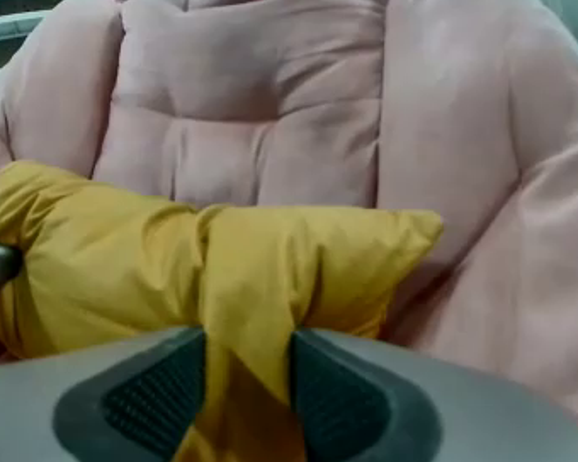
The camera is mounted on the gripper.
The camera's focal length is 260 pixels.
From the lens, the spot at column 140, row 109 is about 10.3 inches away.
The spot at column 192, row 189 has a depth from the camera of 10.2 inches.
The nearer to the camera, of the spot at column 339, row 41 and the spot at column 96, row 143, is the spot at column 339, row 41.
